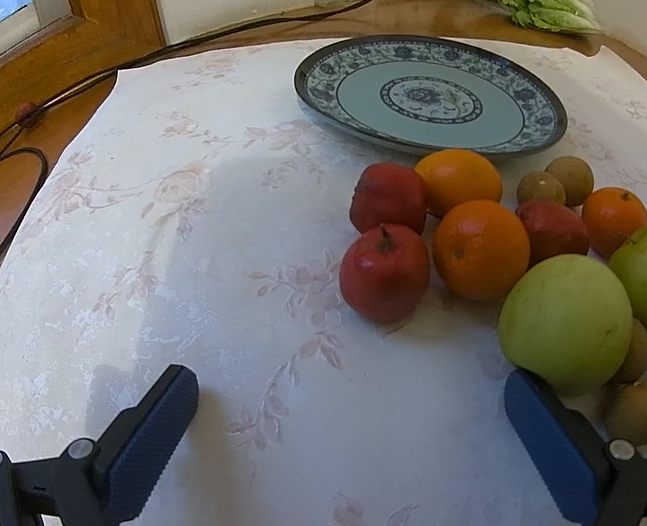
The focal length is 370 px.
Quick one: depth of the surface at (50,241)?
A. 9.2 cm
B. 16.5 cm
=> B
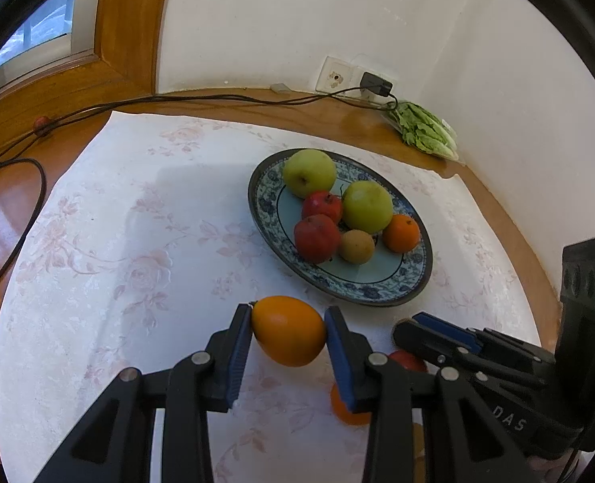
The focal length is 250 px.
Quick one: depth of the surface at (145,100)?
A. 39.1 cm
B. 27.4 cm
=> B
